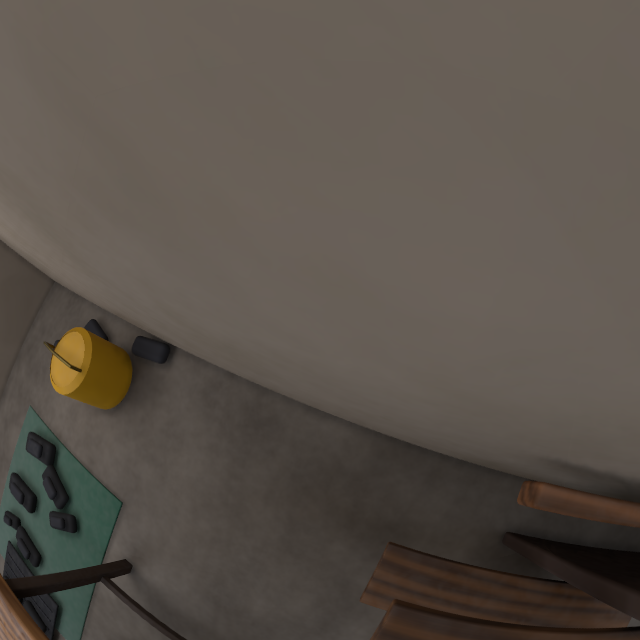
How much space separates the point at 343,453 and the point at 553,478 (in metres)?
0.714

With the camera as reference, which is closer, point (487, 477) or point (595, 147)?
point (595, 147)

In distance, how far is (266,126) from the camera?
0.356 feet

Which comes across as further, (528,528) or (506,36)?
(528,528)

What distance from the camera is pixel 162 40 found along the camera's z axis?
79 mm

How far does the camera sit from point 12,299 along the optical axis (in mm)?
1530

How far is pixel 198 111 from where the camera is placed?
0.362 ft

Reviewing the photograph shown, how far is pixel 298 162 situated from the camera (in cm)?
12.2

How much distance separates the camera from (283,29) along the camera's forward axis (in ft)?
0.225

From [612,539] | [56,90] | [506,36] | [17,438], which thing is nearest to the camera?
[506,36]

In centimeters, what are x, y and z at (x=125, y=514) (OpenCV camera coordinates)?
(-86.6, 86.6, 112.3)

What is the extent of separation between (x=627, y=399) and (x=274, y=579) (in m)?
1.252

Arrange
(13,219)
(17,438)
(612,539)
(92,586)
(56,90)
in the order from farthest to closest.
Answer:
(17,438)
(92,586)
(612,539)
(13,219)
(56,90)

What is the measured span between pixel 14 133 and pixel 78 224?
169mm

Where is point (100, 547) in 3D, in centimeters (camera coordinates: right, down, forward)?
(-102.6, 106.4, 105.2)

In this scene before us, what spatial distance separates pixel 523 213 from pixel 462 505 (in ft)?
3.873

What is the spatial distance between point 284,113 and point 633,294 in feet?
0.511

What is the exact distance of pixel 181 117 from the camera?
0.381ft

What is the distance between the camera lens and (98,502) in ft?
3.765

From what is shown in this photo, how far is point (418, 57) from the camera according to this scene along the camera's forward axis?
65mm

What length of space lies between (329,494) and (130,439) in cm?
91.8

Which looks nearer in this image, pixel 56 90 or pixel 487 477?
pixel 56 90

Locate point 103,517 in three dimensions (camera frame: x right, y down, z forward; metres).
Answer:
(-1.002, 0.914, 1.114)
